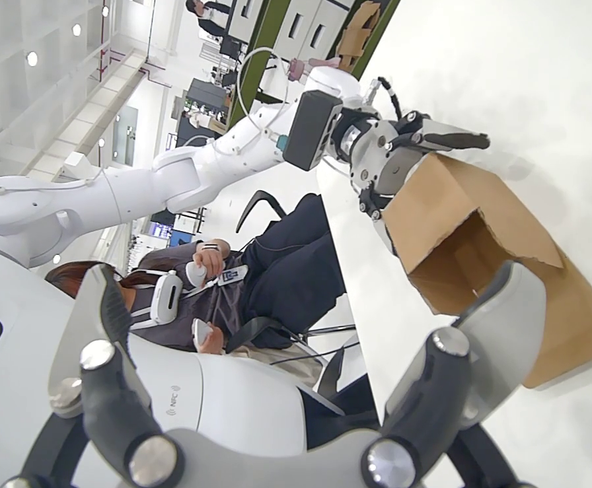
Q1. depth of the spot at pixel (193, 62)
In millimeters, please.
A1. ~6139 mm

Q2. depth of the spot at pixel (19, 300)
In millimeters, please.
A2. ~335 mm

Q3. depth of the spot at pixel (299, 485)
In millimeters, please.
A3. ~56 mm

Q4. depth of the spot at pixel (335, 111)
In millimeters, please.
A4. ~278 mm

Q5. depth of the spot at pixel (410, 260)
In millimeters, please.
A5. ~280 mm

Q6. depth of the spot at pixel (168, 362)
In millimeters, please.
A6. ~444 mm

